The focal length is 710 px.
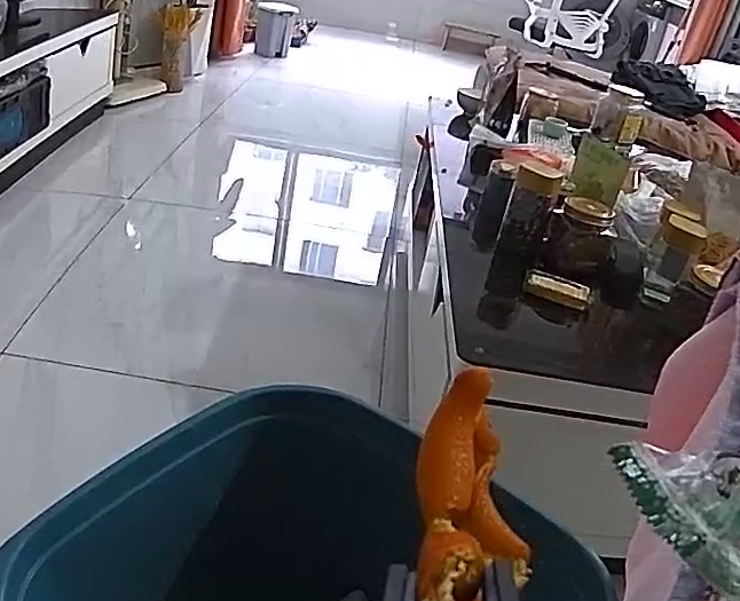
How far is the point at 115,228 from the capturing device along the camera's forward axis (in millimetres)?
1765

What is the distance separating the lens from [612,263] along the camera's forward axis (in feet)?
3.27

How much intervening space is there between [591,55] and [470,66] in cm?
75.2

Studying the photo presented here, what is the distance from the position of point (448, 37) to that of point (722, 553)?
14.919 feet

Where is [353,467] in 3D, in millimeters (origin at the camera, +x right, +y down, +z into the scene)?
(-8, 71, 295)

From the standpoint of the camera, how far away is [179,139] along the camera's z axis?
2.38m

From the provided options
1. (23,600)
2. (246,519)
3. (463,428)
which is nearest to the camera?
(463,428)

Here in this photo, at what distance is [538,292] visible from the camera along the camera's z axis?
93.5cm

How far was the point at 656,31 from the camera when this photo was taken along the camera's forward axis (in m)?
3.87

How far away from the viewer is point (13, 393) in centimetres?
117.6

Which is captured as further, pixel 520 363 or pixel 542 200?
pixel 542 200

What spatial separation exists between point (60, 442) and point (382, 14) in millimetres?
3868

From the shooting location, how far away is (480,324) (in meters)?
0.86

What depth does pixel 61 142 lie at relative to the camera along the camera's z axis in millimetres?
2189

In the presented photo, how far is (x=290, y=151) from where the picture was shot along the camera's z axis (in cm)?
240.1

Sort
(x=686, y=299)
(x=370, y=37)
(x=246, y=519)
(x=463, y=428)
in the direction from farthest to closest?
(x=370, y=37) → (x=686, y=299) → (x=246, y=519) → (x=463, y=428)

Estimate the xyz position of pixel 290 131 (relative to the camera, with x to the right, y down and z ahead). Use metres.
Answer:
(-0.303, -0.635, 2.581)

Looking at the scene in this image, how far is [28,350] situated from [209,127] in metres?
1.44

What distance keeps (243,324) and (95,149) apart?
3.670 feet

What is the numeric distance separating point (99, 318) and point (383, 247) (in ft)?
2.57

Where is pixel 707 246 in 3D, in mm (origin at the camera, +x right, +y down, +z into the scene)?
(536, -100, 1044)

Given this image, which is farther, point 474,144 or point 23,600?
point 474,144

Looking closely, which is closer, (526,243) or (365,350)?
(526,243)
